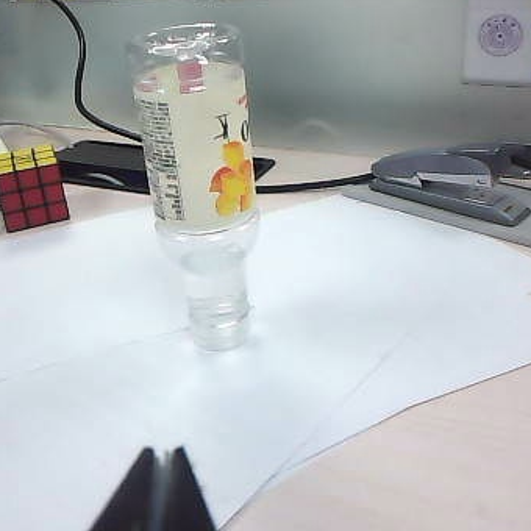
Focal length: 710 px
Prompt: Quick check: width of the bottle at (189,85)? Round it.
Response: Roughly 0.06 m.

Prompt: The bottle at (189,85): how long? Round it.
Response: It's about 0.20 m long.

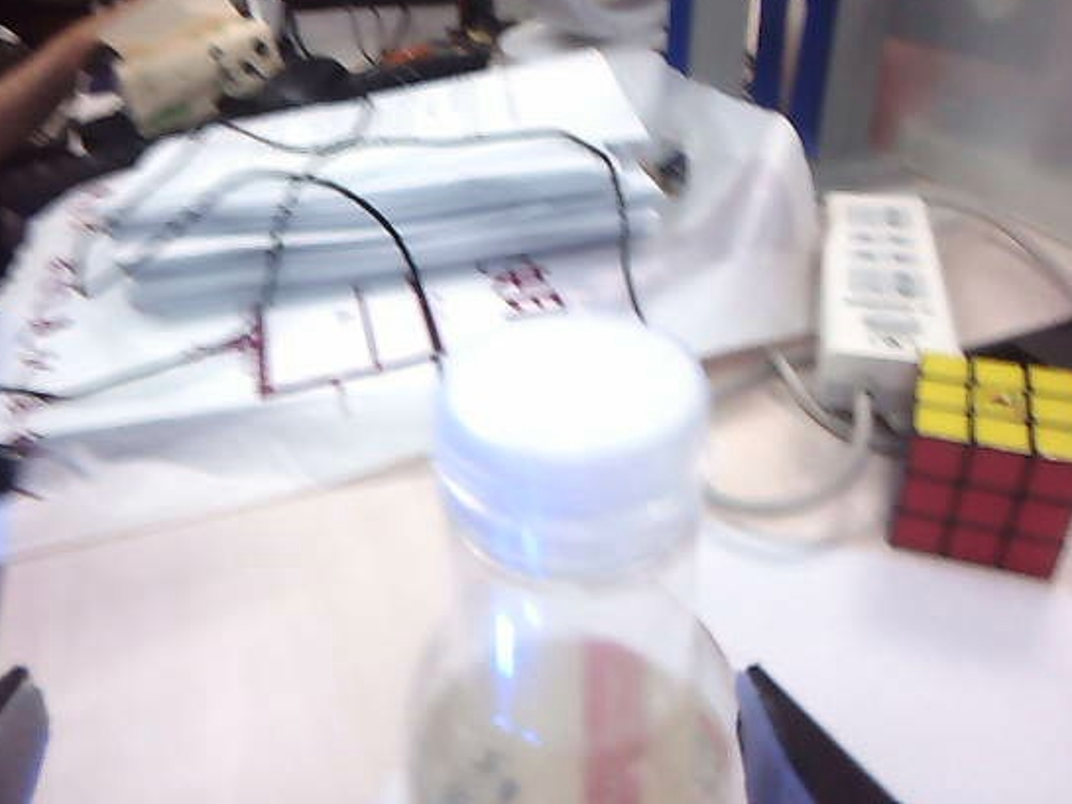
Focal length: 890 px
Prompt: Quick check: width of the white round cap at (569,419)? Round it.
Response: Roughly 0.04 m.

